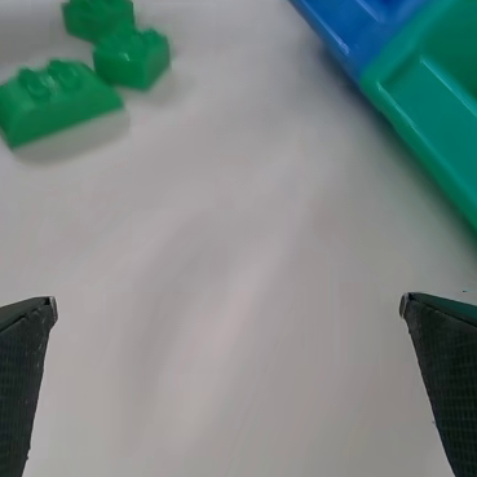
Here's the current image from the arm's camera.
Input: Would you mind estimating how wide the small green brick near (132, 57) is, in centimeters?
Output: 4.3 cm
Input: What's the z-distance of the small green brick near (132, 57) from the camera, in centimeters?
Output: 26.7 cm
